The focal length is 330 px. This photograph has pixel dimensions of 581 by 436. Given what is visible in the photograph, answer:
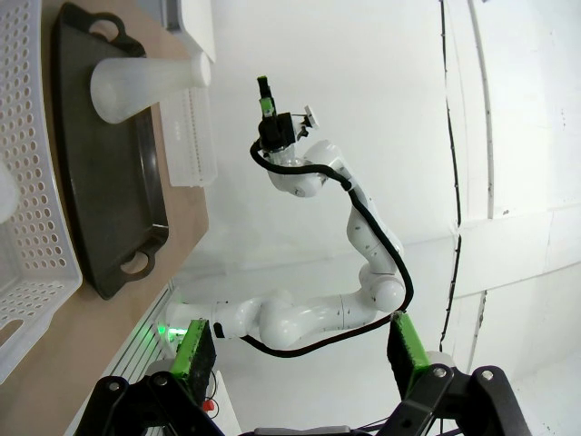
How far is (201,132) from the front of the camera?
741mm

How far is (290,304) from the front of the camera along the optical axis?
3.193 ft

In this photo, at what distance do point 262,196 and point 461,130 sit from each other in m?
1.09

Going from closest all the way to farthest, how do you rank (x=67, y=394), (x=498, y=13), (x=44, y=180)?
(x=44, y=180) < (x=67, y=394) < (x=498, y=13)

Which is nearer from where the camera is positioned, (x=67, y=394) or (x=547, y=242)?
(x=67, y=394)

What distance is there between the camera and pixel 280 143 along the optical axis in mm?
746

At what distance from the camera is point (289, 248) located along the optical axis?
5.710 feet

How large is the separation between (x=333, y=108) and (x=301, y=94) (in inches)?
6.50

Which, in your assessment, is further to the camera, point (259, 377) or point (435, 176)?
point (259, 377)

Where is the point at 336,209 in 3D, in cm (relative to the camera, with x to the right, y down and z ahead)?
(23.5, -6.7, 166.5)

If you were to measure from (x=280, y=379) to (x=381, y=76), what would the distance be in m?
1.81

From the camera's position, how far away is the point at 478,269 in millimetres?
1712

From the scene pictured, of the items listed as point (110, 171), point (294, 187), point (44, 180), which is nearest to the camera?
point (44, 180)

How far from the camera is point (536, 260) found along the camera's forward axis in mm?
1714

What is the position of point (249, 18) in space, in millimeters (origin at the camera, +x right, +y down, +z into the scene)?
(-199, -992, 1385)

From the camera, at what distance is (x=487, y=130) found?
4.934ft

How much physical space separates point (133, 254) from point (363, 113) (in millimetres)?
1309

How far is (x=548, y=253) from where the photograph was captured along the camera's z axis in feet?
5.59

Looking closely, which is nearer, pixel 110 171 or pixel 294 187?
pixel 110 171

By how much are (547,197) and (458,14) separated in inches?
47.63

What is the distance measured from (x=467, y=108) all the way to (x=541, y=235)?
0.98 meters

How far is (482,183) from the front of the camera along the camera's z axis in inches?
62.15

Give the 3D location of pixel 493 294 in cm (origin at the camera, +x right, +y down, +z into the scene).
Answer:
(128.9, 45.7, 178.4)
